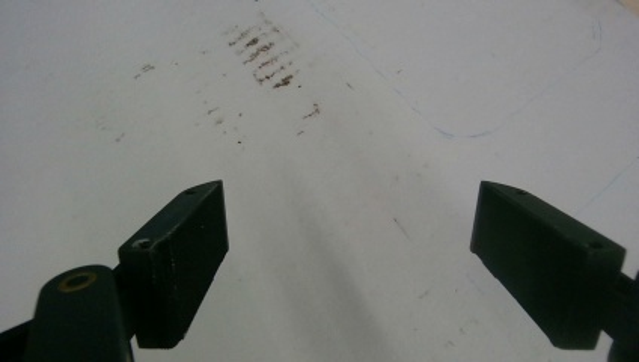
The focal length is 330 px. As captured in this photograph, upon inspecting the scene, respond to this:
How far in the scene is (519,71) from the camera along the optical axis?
0.240m

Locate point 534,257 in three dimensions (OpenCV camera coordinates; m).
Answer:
(0.052, 0.018, 0.078)

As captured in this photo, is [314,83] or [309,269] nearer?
[309,269]

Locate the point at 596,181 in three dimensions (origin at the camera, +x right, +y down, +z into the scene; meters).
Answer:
(0.176, 0.001, 0.207)

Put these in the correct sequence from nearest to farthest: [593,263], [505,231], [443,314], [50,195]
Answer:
1. [593,263]
2. [505,231]
3. [443,314]
4. [50,195]

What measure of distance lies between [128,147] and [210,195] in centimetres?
16.4

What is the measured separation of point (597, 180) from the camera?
0.680ft

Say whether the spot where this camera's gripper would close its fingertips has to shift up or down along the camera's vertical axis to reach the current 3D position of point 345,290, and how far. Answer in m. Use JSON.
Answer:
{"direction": "down", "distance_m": 0.055}

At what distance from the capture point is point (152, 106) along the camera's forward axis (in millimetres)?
231

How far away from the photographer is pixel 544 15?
260 mm

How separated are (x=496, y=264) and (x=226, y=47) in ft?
0.771

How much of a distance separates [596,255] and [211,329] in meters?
0.174

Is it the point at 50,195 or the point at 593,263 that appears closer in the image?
the point at 593,263

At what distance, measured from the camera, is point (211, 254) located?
0.089 m

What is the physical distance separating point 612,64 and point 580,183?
107mm

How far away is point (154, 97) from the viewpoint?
0.233 metres

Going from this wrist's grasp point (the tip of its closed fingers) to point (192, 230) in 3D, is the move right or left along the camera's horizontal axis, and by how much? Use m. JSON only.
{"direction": "left", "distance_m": 0.040}

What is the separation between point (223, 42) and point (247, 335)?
0.207 meters

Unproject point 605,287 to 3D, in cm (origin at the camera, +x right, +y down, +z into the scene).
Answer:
(5.8, 2.2, 6.6)

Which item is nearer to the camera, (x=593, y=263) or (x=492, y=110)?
(x=593, y=263)

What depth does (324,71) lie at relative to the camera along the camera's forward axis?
241mm

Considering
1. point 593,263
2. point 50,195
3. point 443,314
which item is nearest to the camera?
point 593,263

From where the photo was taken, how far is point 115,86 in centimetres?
23.7

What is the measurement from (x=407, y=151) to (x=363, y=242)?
0.068 m

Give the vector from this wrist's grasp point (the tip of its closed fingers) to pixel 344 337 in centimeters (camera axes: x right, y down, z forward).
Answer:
(0.5, 7.8, 6.4)

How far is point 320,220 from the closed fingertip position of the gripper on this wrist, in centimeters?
9.0

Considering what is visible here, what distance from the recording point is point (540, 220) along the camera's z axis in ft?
0.250
